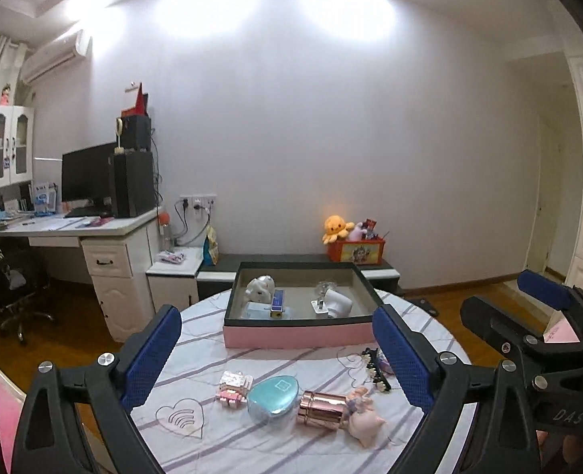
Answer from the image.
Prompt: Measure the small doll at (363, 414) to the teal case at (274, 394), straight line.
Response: Estimated: 106 mm.

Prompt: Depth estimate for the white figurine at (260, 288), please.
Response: Approximately 475 mm.

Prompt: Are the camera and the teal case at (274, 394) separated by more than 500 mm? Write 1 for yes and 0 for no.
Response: 0

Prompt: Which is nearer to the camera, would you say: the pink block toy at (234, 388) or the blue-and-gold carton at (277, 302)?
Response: It looks like the pink block toy is nearer.

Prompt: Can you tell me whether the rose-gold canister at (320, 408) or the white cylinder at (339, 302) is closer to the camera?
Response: That's the rose-gold canister.

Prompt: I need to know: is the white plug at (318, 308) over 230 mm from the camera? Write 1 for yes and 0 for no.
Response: 1

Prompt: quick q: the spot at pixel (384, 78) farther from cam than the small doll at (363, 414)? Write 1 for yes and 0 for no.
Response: 1

